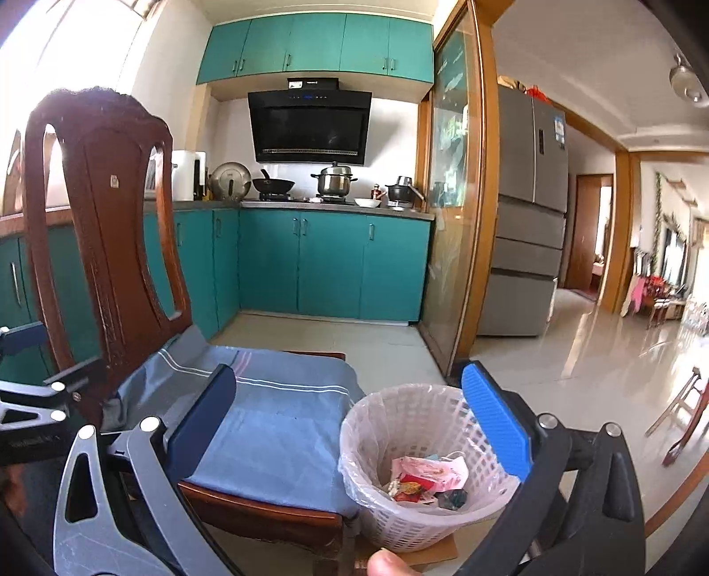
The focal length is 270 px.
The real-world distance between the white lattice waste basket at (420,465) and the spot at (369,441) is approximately 13.5 cm.
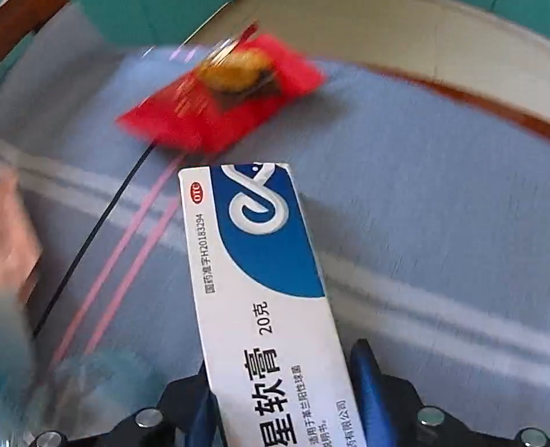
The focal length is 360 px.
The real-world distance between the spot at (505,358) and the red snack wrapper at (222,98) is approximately 16.5 cm.
